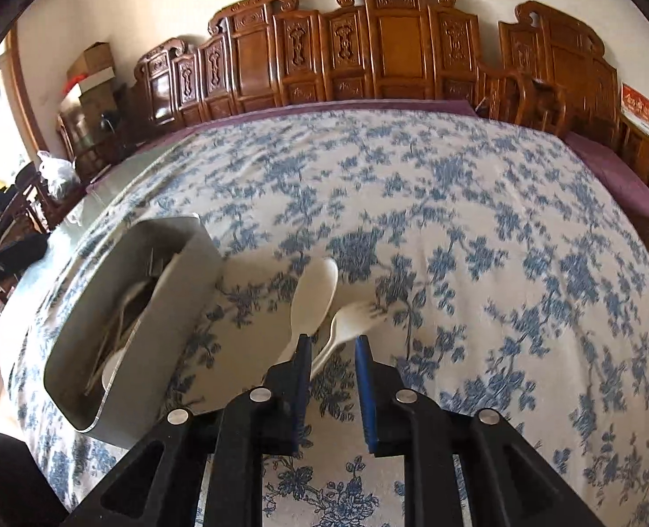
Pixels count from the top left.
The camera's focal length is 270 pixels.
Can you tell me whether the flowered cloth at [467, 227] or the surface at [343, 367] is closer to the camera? Closer: the surface at [343, 367]
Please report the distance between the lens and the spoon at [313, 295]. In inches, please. About 7.7 inches from the camera.
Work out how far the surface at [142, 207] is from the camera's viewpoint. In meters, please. Maybe 0.392 meters.
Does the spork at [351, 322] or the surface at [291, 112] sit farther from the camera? That's the surface at [291, 112].
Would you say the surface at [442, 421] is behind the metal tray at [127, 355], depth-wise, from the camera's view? Nope
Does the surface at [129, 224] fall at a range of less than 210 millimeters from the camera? Nope
